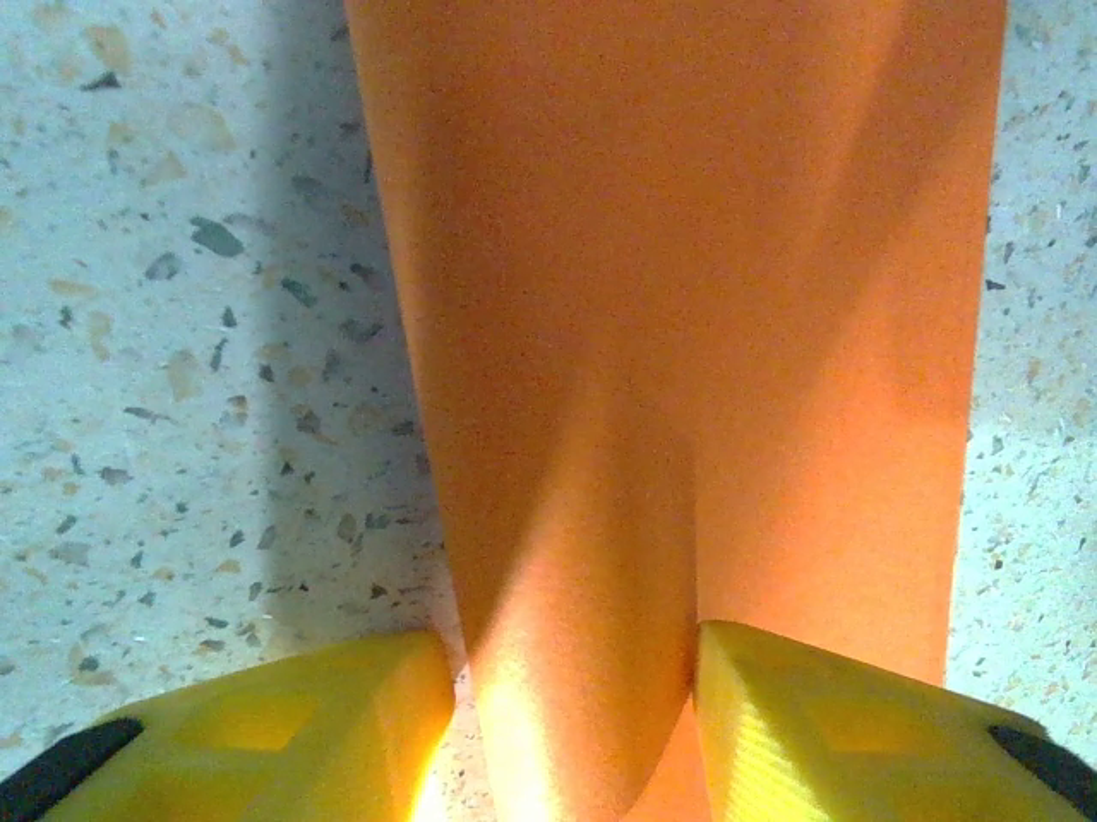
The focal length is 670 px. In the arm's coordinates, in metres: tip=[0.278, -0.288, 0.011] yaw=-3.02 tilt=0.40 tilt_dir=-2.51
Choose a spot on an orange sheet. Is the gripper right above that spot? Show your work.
Orange sheet: pixel (683, 223)
Spot straight below the gripper: (557, 654)
Gap right in the image ~ 0.015 m
Gap up in the image ~ 0.059 m
Image right, in the arm's axes = (cos(yaw), sin(yaw)) = (cos(-3.02), sin(-3.02)) = (-0.993, -0.121)
Image up, in the arm's axes = (-sin(yaw), cos(yaw)) = (0.121, -0.993)
Move = gap right * image right + gap up * image up = 0.015 * (-0.993, -0.121) + 0.059 * (0.121, -0.993) = (-0.008, -0.060) m
Target = tip + move = (0.278, -0.288) + (-0.008, -0.060) = (0.270, -0.348) m
Length of the move = sqrt((-0.008)**2 + (-0.060)**2) = 0.061 m
Lined up (within 0.02 m)? 0.061 >= 0.02, so no
